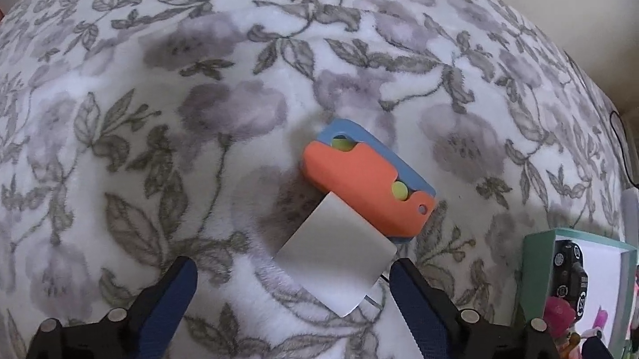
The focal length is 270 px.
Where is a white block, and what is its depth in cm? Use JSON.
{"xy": [336, 254], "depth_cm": 11.1}
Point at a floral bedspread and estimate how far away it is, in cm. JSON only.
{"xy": [132, 120], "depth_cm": 15.2}
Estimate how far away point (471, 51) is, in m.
0.179
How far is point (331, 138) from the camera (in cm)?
13.3
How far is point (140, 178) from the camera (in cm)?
14.3
